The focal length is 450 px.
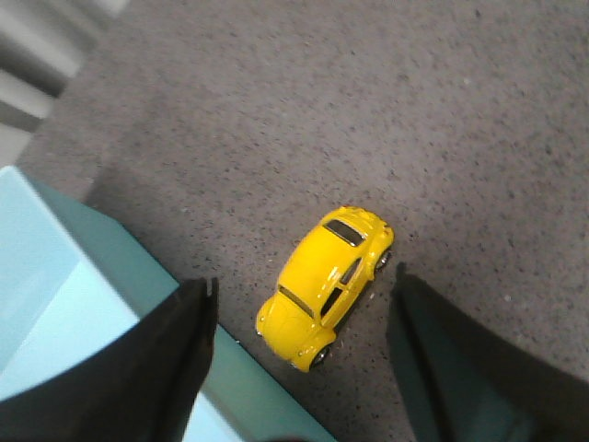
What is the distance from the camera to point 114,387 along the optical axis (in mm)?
69

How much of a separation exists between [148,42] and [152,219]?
0.20m

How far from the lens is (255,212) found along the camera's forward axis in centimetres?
34.3

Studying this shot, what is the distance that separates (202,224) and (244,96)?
0.12 m

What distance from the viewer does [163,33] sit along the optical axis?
46.7cm

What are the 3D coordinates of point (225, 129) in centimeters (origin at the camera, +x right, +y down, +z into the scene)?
(-5.9, -6.1, 38.4)

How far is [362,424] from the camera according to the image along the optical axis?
262 millimetres

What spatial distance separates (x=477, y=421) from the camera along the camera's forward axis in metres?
0.07

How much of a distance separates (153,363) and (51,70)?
53.8 centimetres

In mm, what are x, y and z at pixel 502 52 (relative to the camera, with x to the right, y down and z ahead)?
(134, -96, 293)

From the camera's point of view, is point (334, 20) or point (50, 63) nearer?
point (334, 20)

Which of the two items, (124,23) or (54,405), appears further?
(124,23)

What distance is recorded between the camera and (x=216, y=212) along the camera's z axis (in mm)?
360

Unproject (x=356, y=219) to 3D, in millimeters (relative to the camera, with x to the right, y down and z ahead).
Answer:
(37, 11, 270)

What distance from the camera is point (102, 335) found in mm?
367

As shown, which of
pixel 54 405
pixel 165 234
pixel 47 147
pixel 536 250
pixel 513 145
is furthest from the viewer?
pixel 47 147

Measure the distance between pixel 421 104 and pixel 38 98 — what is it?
16.84 inches

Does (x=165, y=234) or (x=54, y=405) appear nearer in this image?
(x=54, y=405)

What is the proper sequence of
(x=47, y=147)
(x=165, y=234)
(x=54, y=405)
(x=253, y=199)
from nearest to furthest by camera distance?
(x=54, y=405) < (x=253, y=199) < (x=165, y=234) < (x=47, y=147)

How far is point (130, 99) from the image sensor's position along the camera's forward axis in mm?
456

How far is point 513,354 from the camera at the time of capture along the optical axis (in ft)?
0.26

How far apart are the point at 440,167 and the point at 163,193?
0.23 m

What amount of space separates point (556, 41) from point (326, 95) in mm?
153
